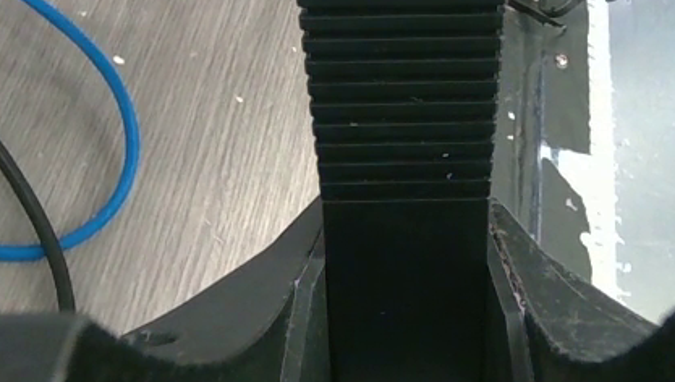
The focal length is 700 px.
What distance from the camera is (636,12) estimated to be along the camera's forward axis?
0.569 m

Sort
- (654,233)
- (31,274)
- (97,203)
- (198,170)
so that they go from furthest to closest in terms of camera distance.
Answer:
(654,233), (198,170), (97,203), (31,274)

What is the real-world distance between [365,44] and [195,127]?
285mm

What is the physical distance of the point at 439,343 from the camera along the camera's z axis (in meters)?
0.109

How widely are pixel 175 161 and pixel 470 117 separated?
0.910 feet

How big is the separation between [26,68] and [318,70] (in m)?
0.285

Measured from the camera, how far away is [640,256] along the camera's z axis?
0.467 metres

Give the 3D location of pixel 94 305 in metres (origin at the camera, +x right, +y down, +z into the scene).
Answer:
(-0.101, 0.047, 0.316)

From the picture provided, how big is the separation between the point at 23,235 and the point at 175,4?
14.3 centimetres

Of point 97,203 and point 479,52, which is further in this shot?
point 97,203

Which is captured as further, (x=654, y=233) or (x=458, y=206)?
(x=654, y=233)

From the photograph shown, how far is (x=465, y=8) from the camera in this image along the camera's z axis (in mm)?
84

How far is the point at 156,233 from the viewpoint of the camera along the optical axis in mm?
336

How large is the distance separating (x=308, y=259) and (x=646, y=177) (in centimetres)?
45.9

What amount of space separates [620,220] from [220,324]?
441 millimetres

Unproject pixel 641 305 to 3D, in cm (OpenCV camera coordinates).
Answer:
(20.2, 7.6, 45.2)

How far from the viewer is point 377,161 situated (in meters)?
0.096

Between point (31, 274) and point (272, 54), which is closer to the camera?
point (31, 274)

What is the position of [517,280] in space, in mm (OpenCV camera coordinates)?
(24, 12, 93)

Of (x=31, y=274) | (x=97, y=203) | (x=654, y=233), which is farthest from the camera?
(x=654, y=233)

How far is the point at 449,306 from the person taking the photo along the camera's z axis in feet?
0.346

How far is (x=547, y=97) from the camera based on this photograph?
480mm

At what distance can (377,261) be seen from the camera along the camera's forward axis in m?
0.103
